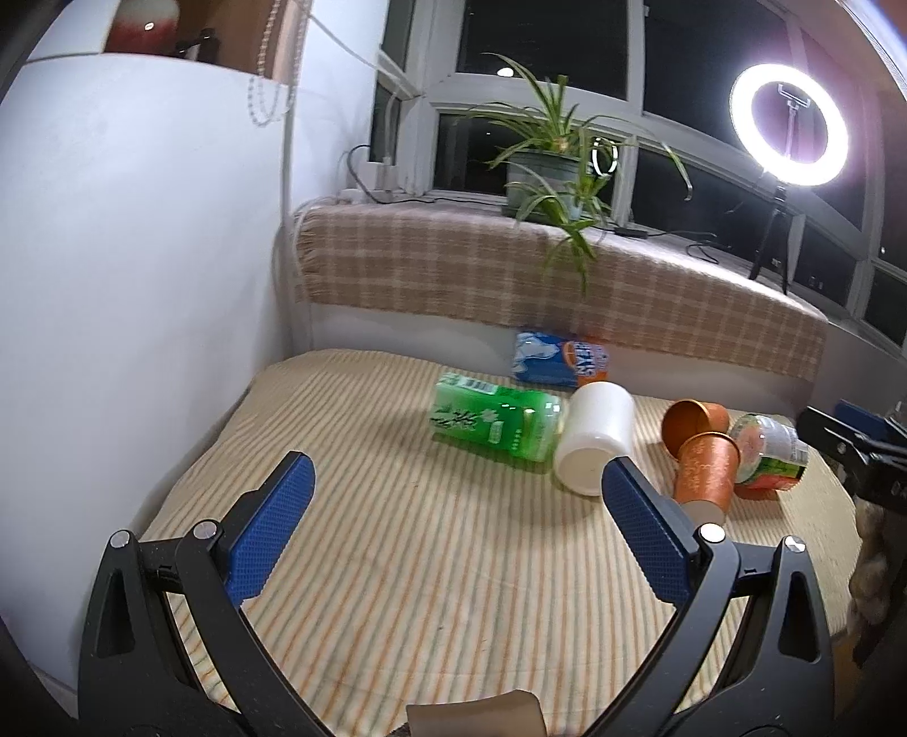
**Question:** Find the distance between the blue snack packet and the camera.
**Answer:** 42.3cm.

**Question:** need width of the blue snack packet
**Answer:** 5.9cm.

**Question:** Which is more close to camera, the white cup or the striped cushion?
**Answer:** The striped cushion.

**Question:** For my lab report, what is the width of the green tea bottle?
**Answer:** 5.7cm.

